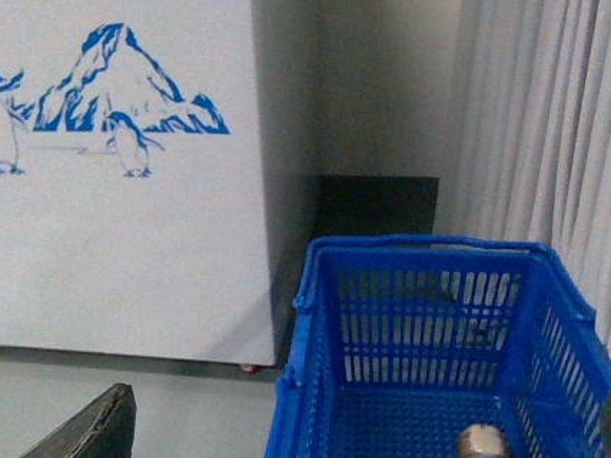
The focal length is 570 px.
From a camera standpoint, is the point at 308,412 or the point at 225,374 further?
the point at 225,374

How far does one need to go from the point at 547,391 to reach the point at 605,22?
37.9cm

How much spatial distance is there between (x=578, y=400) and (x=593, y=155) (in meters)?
0.233

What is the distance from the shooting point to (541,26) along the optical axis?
678 millimetres

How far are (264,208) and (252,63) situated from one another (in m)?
0.178

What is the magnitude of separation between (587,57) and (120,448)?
0.588 metres

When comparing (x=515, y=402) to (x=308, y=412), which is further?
(x=515, y=402)

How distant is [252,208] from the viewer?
0.726m

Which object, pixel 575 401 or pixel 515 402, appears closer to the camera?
pixel 575 401

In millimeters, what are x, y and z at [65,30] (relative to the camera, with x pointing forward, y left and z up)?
(635, 259, 212)

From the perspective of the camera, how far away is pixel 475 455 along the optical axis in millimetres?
661

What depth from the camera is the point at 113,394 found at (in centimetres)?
9.0

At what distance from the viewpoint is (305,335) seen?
57.8 centimetres

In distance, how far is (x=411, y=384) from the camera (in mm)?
797

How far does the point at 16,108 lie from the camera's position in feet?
2.195

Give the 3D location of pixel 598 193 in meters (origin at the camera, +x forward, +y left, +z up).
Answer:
(0.559, -0.290, 0.034)

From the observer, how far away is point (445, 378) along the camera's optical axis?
791mm

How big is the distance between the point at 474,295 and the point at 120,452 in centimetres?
68.5

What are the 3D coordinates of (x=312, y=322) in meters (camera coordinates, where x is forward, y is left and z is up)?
(0.614, -0.008, -0.102)

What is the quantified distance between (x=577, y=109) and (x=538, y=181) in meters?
0.162

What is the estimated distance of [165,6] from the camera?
0.618 metres
